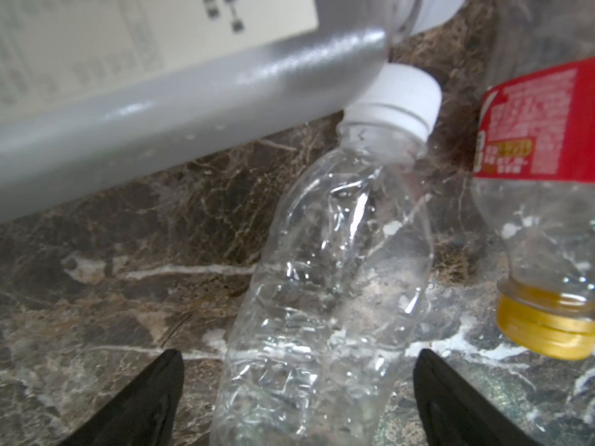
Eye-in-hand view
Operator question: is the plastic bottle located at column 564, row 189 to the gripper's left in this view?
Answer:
nope
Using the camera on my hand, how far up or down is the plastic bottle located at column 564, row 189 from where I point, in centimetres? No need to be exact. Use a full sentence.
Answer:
Viewed through the wrist-mounted camera, the plastic bottle located at column 564, row 189 is displaced vertically from the gripper's boresight by 6 cm up.
